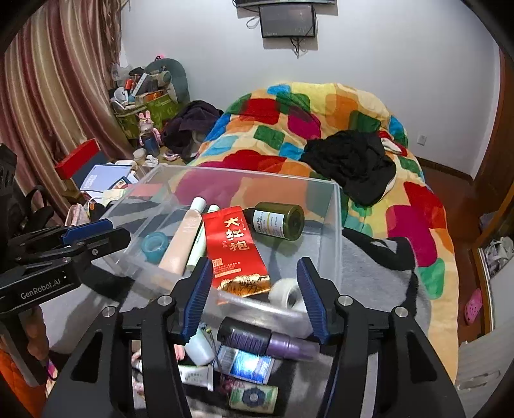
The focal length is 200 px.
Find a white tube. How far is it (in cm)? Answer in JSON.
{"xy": [196, 376], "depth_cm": 12.2}
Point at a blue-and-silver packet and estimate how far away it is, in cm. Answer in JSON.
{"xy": [247, 367], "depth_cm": 13.2}
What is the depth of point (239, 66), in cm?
131.2
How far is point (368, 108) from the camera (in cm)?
61.8
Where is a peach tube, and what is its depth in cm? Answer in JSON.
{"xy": [180, 244], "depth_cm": 23.3}
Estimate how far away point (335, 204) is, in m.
0.19
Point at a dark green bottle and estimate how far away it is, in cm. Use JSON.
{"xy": [279, 221], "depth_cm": 21.0}
